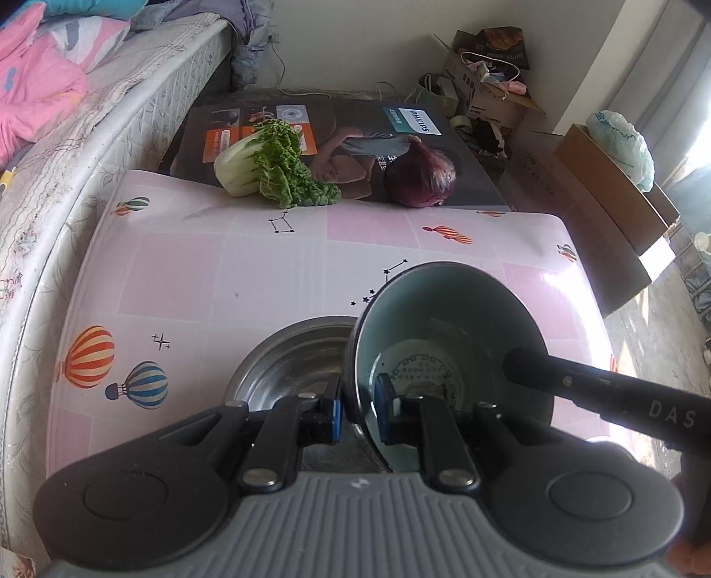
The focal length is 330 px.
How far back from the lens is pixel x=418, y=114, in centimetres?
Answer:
62.1 cm
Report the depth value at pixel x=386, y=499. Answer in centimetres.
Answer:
5.2 cm
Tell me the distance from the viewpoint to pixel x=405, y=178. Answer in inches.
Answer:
16.1 in
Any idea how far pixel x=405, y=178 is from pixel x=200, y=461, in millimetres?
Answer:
413 mm
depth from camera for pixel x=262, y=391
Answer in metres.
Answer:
0.215 m
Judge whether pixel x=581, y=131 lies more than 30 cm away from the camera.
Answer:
yes
